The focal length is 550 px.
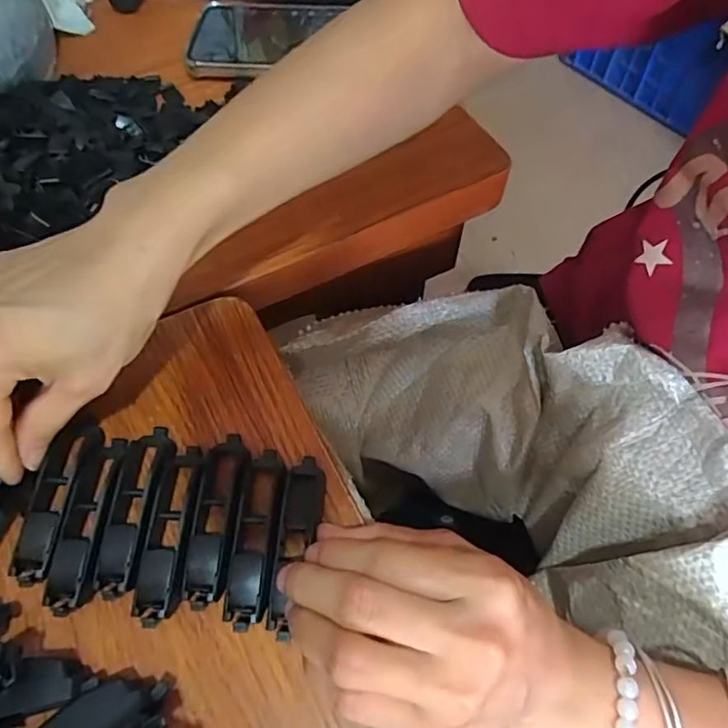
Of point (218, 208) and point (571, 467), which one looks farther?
point (571, 467)

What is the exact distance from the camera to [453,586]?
19.2cm

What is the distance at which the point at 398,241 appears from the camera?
365 millimetres

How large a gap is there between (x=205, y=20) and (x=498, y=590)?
1.463 feet

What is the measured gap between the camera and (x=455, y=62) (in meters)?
0.278

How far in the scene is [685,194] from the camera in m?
0.273

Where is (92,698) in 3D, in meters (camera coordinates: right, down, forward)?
(-0.102, 0.126, 0.206)

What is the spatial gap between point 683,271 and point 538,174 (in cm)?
74.1

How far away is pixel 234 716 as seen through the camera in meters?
0.218

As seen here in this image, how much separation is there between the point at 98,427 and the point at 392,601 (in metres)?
0.173

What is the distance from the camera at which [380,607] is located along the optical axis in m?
0.187

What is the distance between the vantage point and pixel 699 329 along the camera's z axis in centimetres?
28.6

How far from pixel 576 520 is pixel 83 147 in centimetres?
39.5

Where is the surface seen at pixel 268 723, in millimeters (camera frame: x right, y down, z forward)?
(-38, 142, 217)

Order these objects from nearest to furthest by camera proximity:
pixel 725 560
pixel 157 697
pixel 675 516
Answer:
pixel 157 697 → pixel 725 560 → pixel 675 516

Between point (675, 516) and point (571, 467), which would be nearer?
point (675, 516)

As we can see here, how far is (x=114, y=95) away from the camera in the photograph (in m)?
0.396

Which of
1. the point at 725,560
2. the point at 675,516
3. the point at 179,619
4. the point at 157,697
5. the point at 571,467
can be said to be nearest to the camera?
the point at 157,697

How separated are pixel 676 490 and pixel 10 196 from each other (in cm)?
40.1

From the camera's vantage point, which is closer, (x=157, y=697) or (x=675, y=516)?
(x=157, y=697)

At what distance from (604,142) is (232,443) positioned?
3.142 ft

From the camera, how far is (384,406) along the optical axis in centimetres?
44.1

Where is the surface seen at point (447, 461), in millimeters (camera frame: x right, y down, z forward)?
(65, 76, 428)
